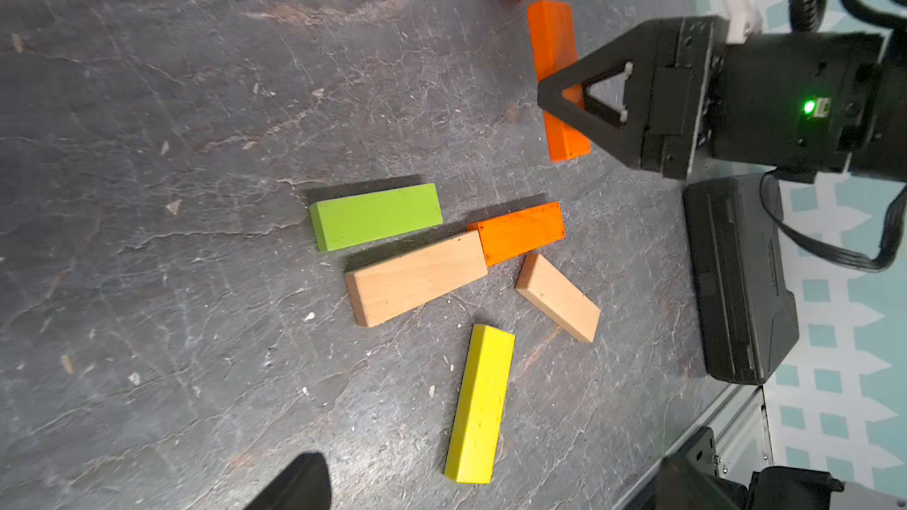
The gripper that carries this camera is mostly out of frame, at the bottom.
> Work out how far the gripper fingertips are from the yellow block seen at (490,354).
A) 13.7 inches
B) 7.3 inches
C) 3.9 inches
B)
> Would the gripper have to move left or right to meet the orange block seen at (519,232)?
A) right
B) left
A)
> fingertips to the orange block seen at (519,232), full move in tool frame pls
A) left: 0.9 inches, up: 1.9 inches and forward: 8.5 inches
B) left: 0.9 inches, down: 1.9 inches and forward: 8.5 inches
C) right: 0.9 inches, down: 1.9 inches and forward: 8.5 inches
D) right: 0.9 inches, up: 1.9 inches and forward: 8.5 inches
C)
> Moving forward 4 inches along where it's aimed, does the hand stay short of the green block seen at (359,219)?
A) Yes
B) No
A)
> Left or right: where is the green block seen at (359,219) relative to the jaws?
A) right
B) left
B)
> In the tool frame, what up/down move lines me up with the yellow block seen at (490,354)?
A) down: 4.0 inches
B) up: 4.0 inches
A)
